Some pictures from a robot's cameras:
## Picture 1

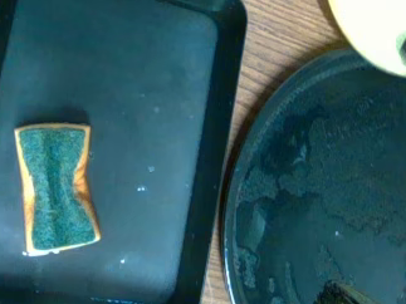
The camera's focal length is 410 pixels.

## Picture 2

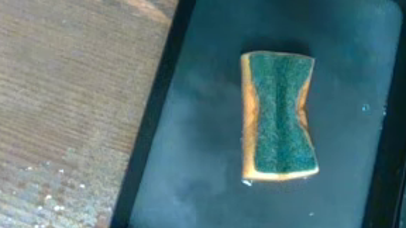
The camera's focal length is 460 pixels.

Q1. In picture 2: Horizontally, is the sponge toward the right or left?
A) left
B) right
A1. B

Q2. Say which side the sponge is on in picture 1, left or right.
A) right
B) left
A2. B

